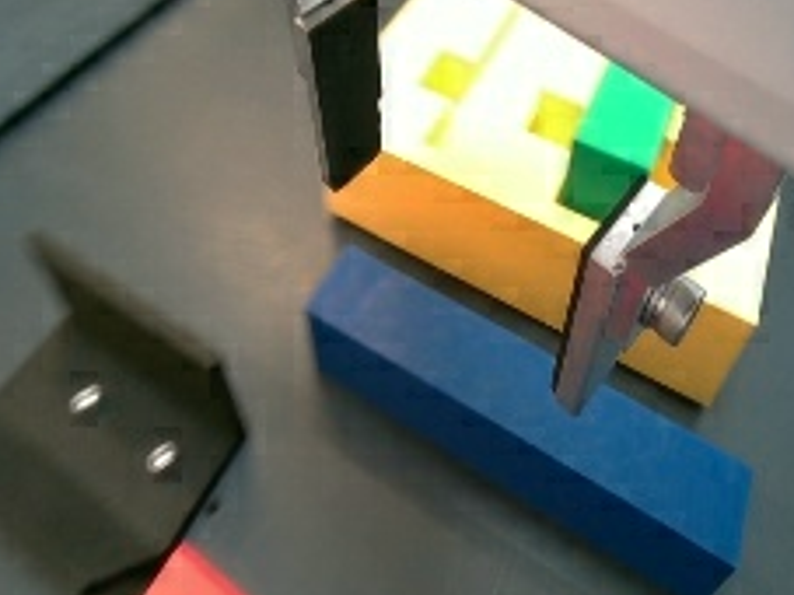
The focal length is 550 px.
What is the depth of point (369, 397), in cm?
27.5
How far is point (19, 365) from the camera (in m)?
0.28
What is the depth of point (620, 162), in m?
0.24
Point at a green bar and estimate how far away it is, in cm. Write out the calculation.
Position in the image: (617, 138)
Endpoints: (578, 129), (653, 166)
Size in the image = sqrt((653 - 578)^2 + (166 - 129)^2) = 84 px
Actual size ≈ 3.5 cm
Distance = focal length * actual size / size in the image = 550 * 3.5 / 84 = 22.9 cm
